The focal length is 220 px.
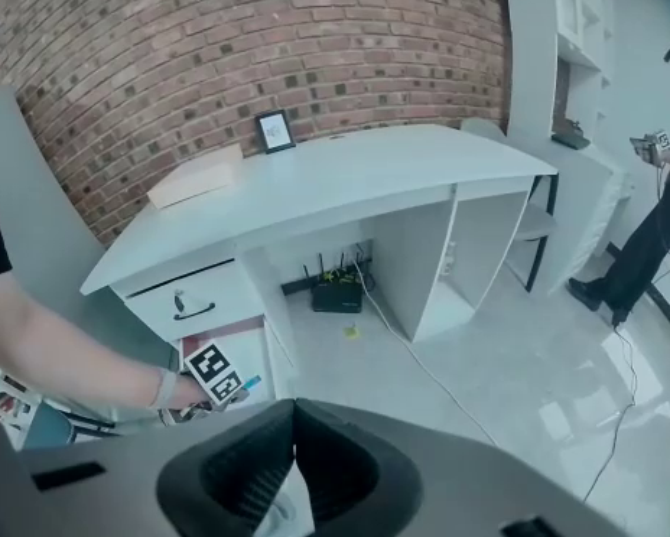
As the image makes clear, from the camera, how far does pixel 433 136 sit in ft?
2.279

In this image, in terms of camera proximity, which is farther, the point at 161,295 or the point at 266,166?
the point at 266,166

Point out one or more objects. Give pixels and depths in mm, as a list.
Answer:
- drawer (227, 339): 642 mm
- white desk (325, 176): 455 mm

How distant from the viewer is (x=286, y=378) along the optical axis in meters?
0.665

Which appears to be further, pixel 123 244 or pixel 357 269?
pixel 357 269

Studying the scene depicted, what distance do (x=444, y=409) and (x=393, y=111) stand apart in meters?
1.189

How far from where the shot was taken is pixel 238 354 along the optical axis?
0.623 m

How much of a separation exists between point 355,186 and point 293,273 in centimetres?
78.4

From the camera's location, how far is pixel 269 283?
2.414 ft

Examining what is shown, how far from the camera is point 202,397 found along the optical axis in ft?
0.884

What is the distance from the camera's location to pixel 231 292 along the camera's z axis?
1.518ft

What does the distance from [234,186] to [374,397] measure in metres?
0.851

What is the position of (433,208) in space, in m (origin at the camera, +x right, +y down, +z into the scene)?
(0.268, -0.164, 0.583)

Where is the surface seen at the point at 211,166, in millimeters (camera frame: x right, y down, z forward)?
(-305, -273, 489)

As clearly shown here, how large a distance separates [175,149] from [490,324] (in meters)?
1.536

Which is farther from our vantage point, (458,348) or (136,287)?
(458,348)

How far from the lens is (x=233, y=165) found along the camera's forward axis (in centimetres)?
53.3

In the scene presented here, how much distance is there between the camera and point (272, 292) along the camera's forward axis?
29.19 inches
